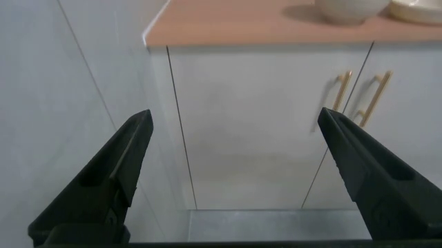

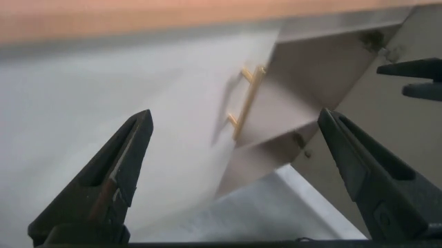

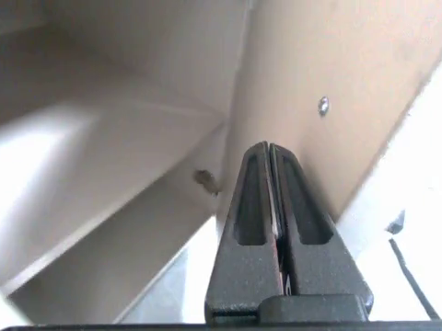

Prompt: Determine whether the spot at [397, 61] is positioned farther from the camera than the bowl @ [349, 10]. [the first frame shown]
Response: Yes

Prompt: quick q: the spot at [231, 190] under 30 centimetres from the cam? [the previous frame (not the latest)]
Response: No

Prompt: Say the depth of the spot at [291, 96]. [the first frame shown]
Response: 49.6 centimetres

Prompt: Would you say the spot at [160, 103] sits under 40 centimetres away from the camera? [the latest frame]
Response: No

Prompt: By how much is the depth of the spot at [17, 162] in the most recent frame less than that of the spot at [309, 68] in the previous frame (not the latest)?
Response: 30.6 centimetres

